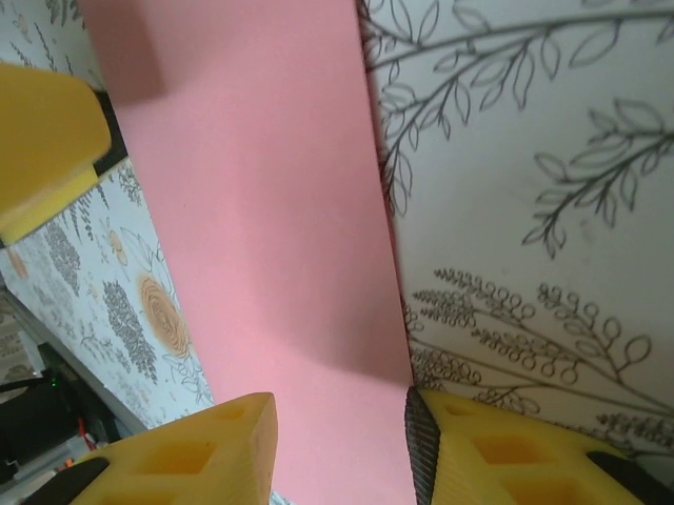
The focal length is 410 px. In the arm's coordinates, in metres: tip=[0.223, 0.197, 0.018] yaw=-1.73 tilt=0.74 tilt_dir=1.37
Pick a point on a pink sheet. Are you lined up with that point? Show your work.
Pink sheet: pixel (239, 97)
Spot straight below the gripper: (372, 385)
Offset right in the picture ≈ -0.037 m
Offset up in the picture ≈ 0.065 m
Picture right, in the arm's axes = (cos(yaw), sin(yaw)) = (cos(-1.73), sin(-1.73)) = (-0.159, -0.987)
Picture up, in the arm's axes = (-sin(yaw), cos(yaw)) = (0.987, -0.159)
Move = offset right × picture right + offset up × picture up = -0.037 × (-0.159, -0.987) + 0.065 × (0.987, -0.159) = (0.070, 0.026) m
New position = tip + move = (0.223, 0.197) + (0.070, 0.026) = (0.293, 0.223) m
Length of the move = √(0.070² + 0.026²) = 0.075 m
Lined up (within 0.02 m)? 0.075 ≥ 0.02, so no
